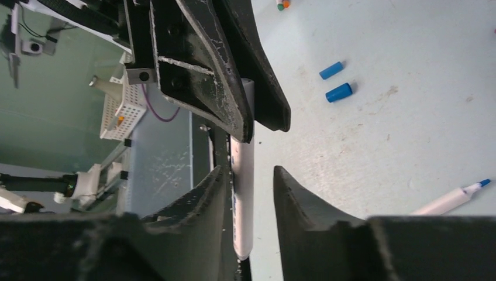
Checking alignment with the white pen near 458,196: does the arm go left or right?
right

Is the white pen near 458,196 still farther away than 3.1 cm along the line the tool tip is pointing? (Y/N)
N

